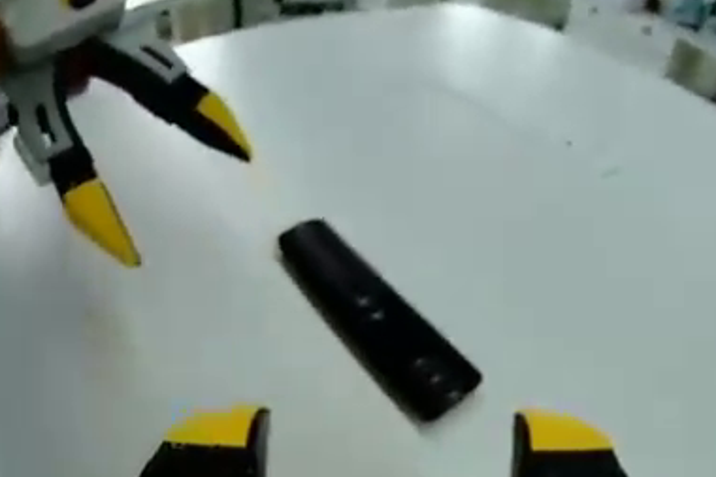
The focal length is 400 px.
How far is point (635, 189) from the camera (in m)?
0.340
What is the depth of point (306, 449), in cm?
15.9
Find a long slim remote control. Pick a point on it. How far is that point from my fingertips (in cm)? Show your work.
Where the fingertips would meet: at (418, 378), depth ≈ 12.8 cm
Long slim remote control: at (417, 366), depth ≈ 18.5 cm
Forward = object depth - fingertip depth = 18.5 - 12.8 = 5.7 cm
Right of the fingertips ≈ 0.4 cm
Down from the fingertips ≈ 1.8 cm
Straight-line distance = sqrt(forward^2 + right^2 + down^2) = sqrt(5.7^2 + 0.4^2 + 1.8^2) = 6.0 cm
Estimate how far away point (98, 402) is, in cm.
15.9
